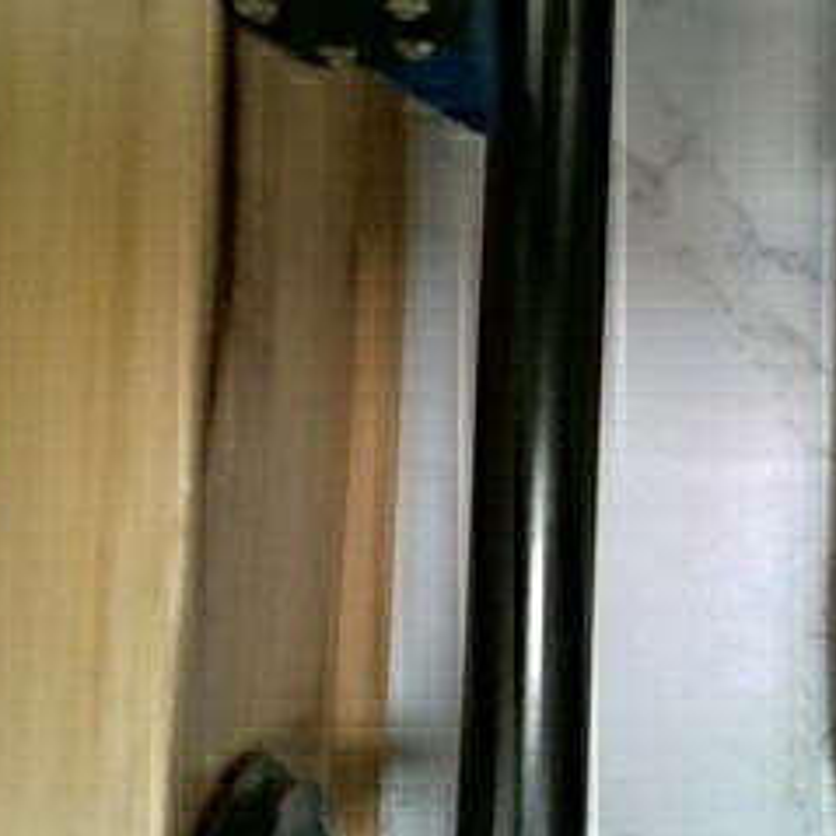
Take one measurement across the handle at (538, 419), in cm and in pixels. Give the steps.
Actual size ≈ 1.9 cm
Edges: (476, 417), (595, 422)
Apparent size = √((595 - 476)² + (422 - 417)²) = 119 px
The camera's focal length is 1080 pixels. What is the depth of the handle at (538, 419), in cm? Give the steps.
Depth = focal length × actual size / apparent size = 1080 × 1.9 / 119 = 17.2 cm
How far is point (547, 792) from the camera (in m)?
0.168
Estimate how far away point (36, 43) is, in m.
0.143
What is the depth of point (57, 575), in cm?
13.6
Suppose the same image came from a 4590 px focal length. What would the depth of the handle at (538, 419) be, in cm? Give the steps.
Depth = focal length × actual size / apparent size = 4590 × 1.9 / 119 = 73.3 cm
